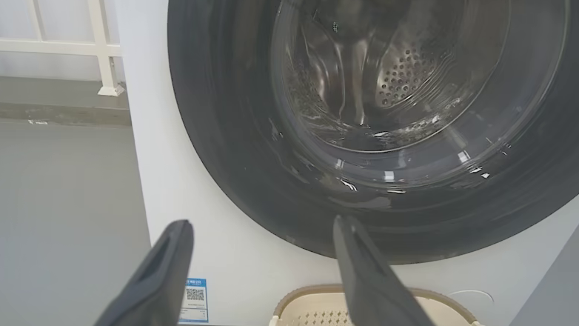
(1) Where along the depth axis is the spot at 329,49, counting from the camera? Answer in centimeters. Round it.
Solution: Approximately 40 cm
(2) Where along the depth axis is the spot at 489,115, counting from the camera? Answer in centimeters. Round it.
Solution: Approximately 43 cm
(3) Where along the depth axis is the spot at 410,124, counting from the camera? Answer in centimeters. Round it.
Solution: Approximately 46 cm
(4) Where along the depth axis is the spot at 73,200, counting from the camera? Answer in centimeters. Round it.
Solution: Approximately 82 cm
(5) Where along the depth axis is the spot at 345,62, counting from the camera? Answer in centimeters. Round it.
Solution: Approximately 42 cm
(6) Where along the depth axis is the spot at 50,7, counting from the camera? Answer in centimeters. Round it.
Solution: Approximately 99 cm
